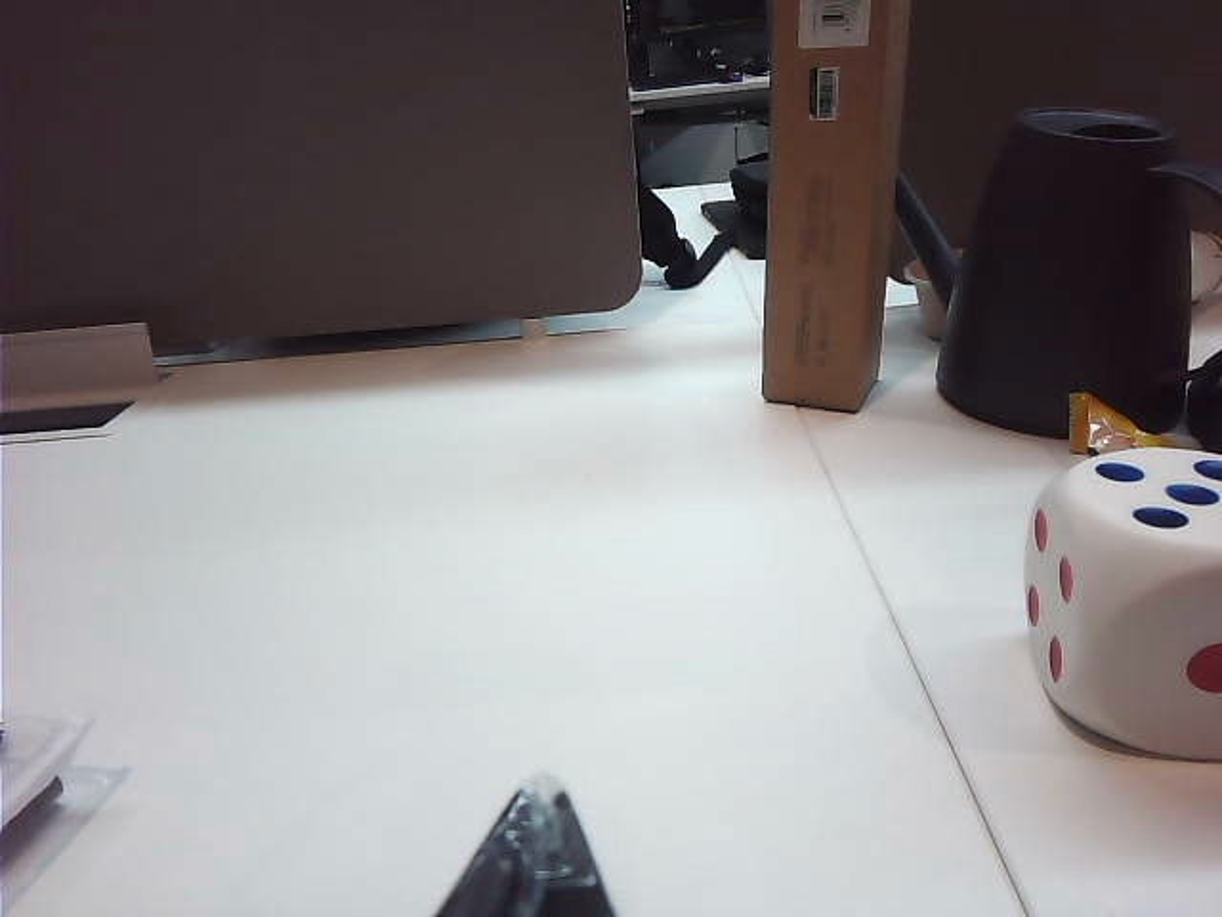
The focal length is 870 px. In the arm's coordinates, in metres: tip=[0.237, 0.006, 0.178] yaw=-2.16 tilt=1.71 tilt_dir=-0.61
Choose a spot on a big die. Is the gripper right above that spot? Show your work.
Big die: pixel (1137, 591)
Going straight down, the gripper lands: below the picture
Error right in the picture ≈ 0.160 m
Error up in the picture ≈ 0.164 m
Picture right, in the arm's axes = (cos(yaw), sin(yaw)) = (cos(-2.16), sin(-2.16)) = (-0.556, -0.831)
Picture up, in the arm's axes = (-sin(yaw), cos(yaw)) = (0.831, -0.556)
Move = error right * picture right + error up * picture up = 0.160 * (-0.556, -0.831) + 0.164 * (0.831, -0.556) = (0.047, -0.224) m
Goal = tip + move = (0.237, 0.006) + (0.047, -0.224) = (0.284, -0.218) m
Distance to move = sqrt(0.047^2 + (-0.224)^2) = 0.229 m
Lined up (within 0.02 m)? 0.229 >= 0.02, so no
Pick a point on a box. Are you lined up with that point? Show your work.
Box: pixel (37, 774)
Going straight down, the gripper lands: below the picture
Error right in the picture ≈ -0.214 m
Error up in the picture ≈ 0.162 m
Picture right, in the arm's axes = (cos(yaw), sin(yaw)) = (cos(-2.16), sin(-2.16)) = (-0.556, -0.831)
Picture up, in the arm's axes = (-sin(yaw), cos(yaw)) = (0.831, -0.556)
Move = error right * picture right + error up * picture up = -0.214 * (-0.556, -0.831) + 0.162 * (0.831, -0.556) = (0.254, 0.088) m
Goal = tip + move = (0.237, 0.006) + (0.254, 0.088) = (0.491, 0.094) m
Distance to move = sqrt(0.254^2 + 0.088^2) = 0.269 m
Lined up (within 0.02 m)? 0.269 >= 0.02, so no
